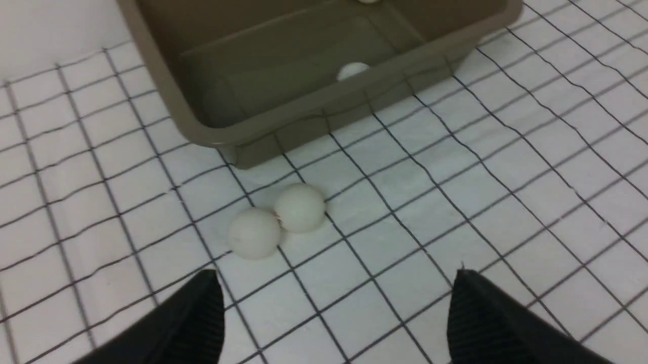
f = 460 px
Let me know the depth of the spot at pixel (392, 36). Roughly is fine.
50cm
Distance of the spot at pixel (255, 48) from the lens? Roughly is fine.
48cm
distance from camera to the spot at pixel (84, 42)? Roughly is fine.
47cm
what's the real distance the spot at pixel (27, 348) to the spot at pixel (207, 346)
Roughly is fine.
29cm
